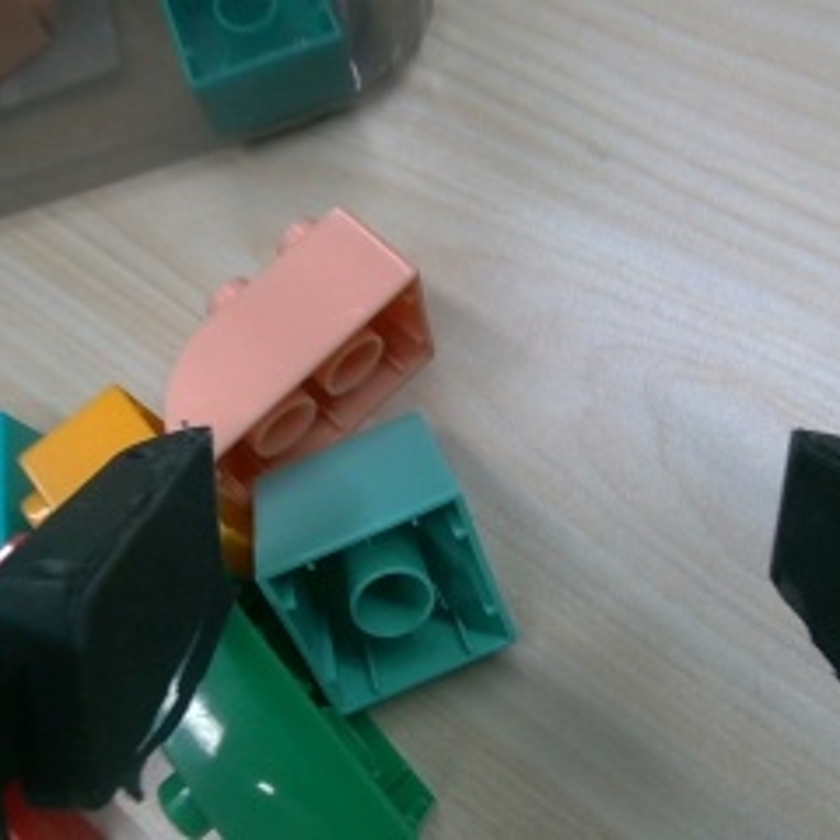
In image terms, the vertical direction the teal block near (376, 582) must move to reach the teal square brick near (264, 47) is up.
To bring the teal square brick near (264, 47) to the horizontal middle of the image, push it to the right.
